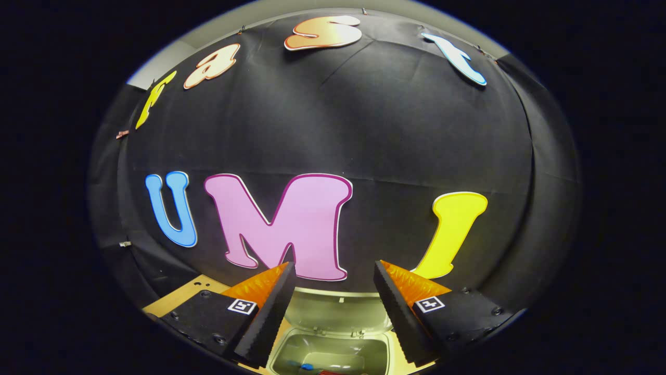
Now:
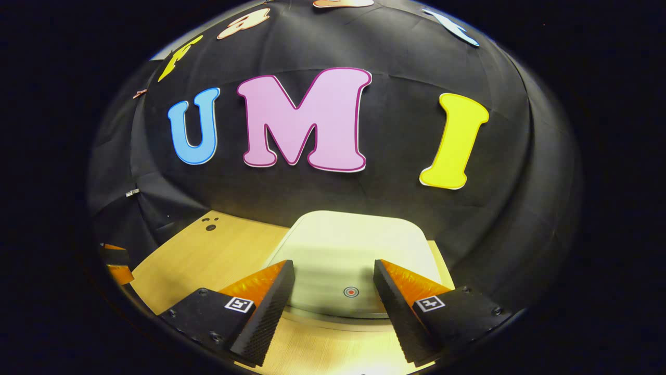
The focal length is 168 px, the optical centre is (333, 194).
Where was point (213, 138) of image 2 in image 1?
[192, 230]
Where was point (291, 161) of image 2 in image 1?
[272, 267]
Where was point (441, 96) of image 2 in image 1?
[436, 201]
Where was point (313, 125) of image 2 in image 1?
[289, 243]
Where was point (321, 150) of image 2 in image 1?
[301, 264]
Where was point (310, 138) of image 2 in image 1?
[288, 253]
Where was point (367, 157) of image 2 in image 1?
[348, 270]
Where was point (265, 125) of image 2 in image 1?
[240, 234]
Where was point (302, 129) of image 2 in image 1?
[278, 245]
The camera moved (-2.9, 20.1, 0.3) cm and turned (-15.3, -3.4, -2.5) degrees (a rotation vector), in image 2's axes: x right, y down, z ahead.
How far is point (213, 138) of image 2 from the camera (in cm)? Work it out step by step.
Same point in image 1: (192, 230)
Lens distortion: too large to triangulate
Estimated depth ≈ 40.1 cm
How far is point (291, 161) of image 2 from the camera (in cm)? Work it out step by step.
Same point in image 1: (272, 267)
Lens distortion: too large to triangulate
Estimated depth ≈ 42.2 cm
